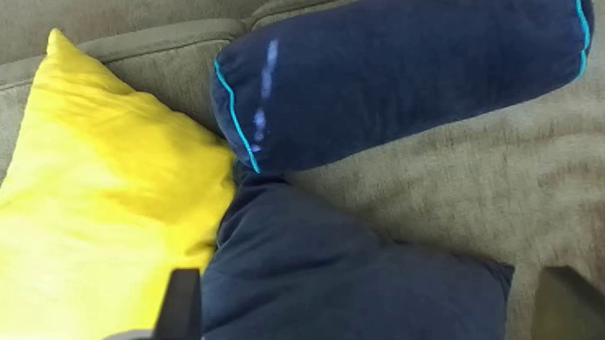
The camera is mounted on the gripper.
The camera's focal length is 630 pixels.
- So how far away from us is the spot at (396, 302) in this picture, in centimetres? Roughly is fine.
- 69 cm
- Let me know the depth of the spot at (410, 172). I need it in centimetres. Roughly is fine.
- 86 cm
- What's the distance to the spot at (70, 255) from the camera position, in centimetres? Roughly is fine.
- 72 cm
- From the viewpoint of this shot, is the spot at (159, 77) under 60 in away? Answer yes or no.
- yes
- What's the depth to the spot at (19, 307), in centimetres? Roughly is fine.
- 75 cm
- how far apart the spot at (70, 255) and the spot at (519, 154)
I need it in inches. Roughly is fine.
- 23 in
